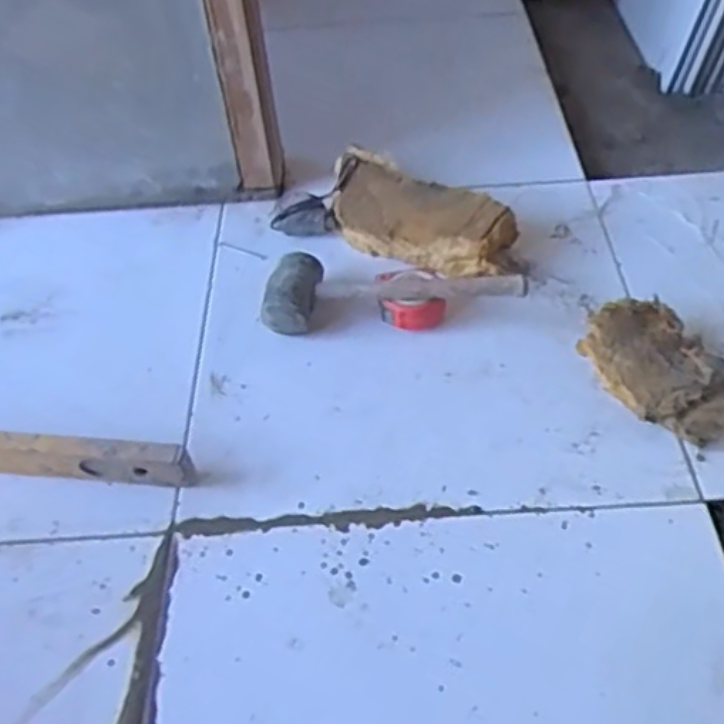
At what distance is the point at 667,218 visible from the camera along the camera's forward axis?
1052 millimetres

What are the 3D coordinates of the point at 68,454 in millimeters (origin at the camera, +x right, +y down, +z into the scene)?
(-291, 90, 840)

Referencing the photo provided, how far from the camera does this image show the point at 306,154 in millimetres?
1174

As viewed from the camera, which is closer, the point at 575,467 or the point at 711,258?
the point at 575,467

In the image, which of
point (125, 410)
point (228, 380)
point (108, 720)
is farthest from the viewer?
point (125, 410)

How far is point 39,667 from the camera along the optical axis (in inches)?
29.07

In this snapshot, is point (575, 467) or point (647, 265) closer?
point (575, 467)

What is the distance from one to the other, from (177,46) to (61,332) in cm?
41.0

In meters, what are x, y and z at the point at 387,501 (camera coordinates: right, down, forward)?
(0.025, 0.132, 0.810)

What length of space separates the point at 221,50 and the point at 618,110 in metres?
0.660

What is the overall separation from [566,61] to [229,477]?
3.195ft

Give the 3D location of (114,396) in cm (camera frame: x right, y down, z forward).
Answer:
(-37.1, 4.9, 126.1)

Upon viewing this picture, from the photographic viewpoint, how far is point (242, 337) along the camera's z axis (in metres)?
0.963

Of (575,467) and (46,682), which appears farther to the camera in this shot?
(575,467)

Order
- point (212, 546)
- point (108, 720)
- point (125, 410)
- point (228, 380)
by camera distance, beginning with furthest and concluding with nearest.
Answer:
point (125, 410)
point (228, 380)
point (212, 546)
point (108, 720)

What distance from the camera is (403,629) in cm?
72.6

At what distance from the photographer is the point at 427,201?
101.2cm

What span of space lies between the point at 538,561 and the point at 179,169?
70.7cm

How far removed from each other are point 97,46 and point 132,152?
162 mm

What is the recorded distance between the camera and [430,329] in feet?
3.097

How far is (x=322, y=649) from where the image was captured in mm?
715

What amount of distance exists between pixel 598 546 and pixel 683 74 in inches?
34.34

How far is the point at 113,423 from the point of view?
4.198 feet
